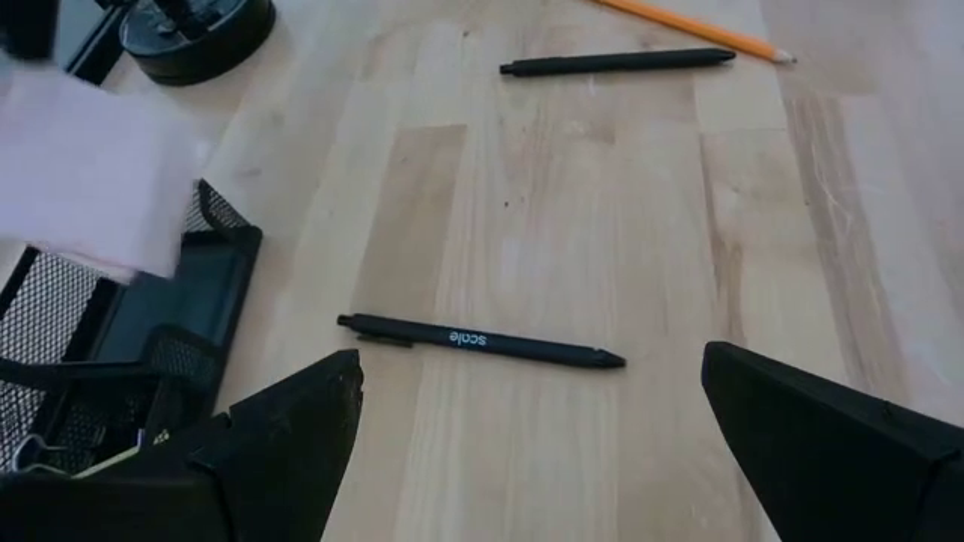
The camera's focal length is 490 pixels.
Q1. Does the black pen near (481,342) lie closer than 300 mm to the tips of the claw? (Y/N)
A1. Y

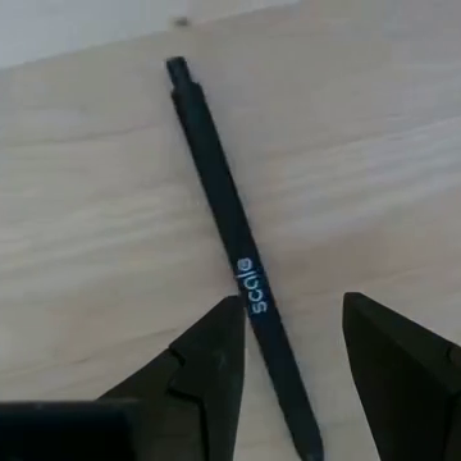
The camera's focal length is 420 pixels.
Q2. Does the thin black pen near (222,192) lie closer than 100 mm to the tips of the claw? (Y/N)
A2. Y

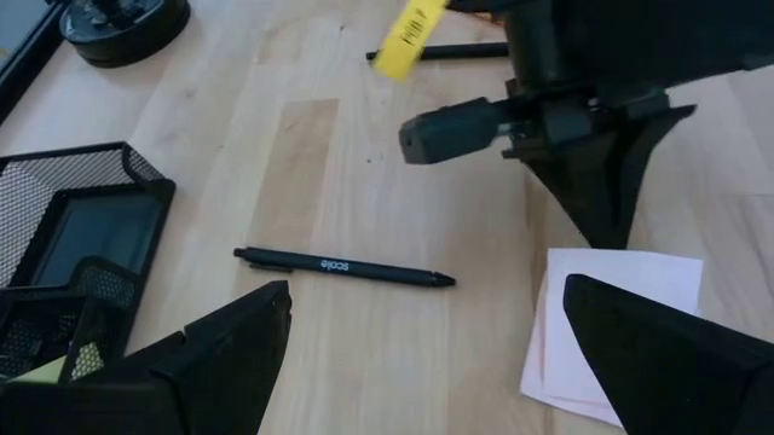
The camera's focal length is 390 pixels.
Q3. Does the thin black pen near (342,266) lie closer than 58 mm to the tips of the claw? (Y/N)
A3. N

